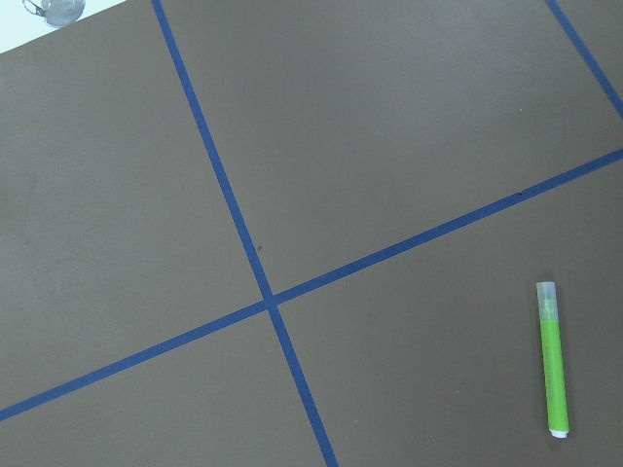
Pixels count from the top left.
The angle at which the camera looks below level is 76 degrees.
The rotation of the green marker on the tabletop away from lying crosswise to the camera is 89 degrees.
